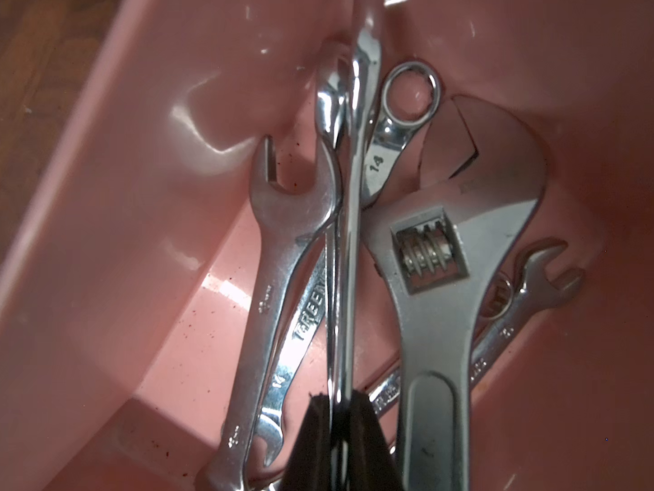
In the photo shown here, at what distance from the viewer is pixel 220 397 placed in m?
0.143

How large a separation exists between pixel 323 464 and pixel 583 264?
13.1 centimetres

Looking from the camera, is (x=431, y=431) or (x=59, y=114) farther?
(x=59, y=114)

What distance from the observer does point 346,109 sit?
91 millimetres

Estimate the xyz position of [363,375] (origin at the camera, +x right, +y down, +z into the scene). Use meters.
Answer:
(0.017, 0.055, 0.138)

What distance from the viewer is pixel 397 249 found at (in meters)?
0.104

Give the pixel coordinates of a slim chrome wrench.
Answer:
(350, 256)

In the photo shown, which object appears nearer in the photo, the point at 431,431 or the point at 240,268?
the point at 431,431

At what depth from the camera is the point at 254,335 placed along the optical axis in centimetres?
12.4

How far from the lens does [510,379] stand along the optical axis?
0.134 metres

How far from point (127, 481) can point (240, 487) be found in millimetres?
50

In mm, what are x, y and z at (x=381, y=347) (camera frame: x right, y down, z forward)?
(25, 42, 135)

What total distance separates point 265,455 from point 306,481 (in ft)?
0.318

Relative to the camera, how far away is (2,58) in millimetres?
122

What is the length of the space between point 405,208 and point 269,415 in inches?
4.12

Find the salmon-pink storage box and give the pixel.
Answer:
(109,218)

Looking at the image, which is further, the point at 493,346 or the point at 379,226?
the point at 493,346

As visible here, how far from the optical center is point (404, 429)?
9.2cm

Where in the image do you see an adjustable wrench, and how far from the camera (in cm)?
(437,274), 10.0 cm

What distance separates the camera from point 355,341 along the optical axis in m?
0.135
